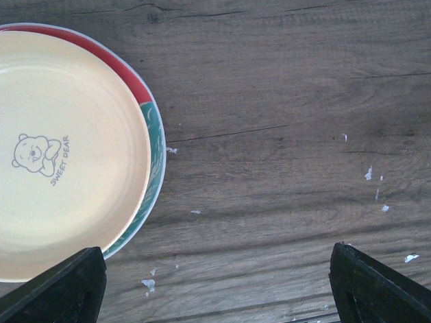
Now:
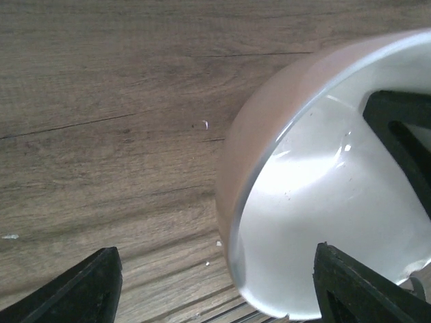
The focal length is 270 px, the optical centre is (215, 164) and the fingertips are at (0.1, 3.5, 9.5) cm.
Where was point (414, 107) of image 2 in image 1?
out of view
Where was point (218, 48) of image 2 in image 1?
[360, 70]
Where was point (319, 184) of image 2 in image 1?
out of view
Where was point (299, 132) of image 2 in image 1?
out of view
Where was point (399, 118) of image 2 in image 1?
out of view
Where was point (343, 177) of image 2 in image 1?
out of view
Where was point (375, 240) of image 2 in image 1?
out of view
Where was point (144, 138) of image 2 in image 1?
[293, 145]
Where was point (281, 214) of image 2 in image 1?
out of view
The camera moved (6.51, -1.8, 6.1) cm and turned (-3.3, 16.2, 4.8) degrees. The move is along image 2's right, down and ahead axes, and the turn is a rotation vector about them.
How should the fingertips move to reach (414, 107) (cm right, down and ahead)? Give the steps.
In image 1: out of view, so can't triangulate
Estimated depth ≈ 10.5 cm
Right of the camera = (x - centre x) × depth / focal length = (414 - 215) × 10.5 / 270 = 7.7 cm
Down from the camera = (y - centre y) × depth / focal length = (107 - 164) × 10.5 / 270 = -2.2 cm
From the fingertips = (right, down, depth) - fingertips = (7.7, -2.2, 10.5) - (0.1, 3.5, 9.5) = (7.6, -5.7, 1.0) cm
Between the fingers? no
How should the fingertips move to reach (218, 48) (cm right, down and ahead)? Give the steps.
In image 1: (360, 70)
Lens distortion: small
With the camera's turn undone = (360, 70) rotated by (3.3, -16.2, -4.8) degrees = (267, 54)
Disparity in x = 267 - 218 = 49 px
Pixels from centre = 267 - 215 = 52 px
Depth = (focal length × move right - pixels from centre × move ahead) / disparity = (270 × 6.51 - 52 × 6.1) / 49 = (1757.7 - 317.2) / 49 = 1440.5 / 49 = 29.4 cm
Right of the camera = (x - centre x) × depth / focal length = (218 - 215) × 29.4 / 270 = 0.3 cm
Down from the camera = (y - centre y) × depth / focal length = (48 - 164) × 29.4 / 270 = -12.6 cm
From the fingertips = (right, down, depth) - fingertips = (0.3, -12.6, 29.4) - (0.1, 3.5, 9.5) = (0.2, -16.1, 19.9) cm
Between the fingers? no
